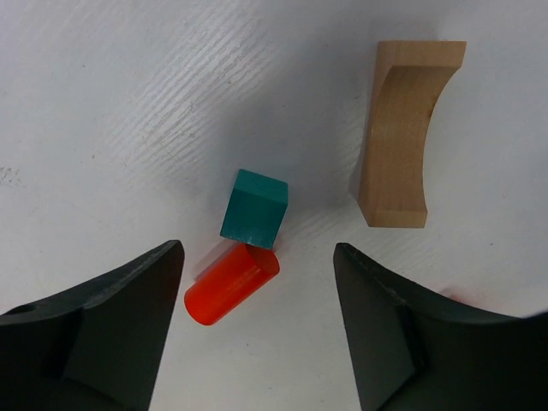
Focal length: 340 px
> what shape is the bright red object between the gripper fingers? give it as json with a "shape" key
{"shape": "cylinder"}
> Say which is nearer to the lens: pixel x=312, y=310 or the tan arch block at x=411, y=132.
The tan arch block at x=411, y=132, by the look of it.
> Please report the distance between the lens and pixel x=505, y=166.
About 157 mm from the camera.
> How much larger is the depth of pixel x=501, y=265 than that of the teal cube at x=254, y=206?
Roughly 38 mm.
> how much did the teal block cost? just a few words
can't tell from the photo
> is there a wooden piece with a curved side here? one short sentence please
yes, there's a tan wooden piece with a curved side.
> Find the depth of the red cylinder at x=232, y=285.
The red cylinder at x=232, y=285 sits about 164 mm away.
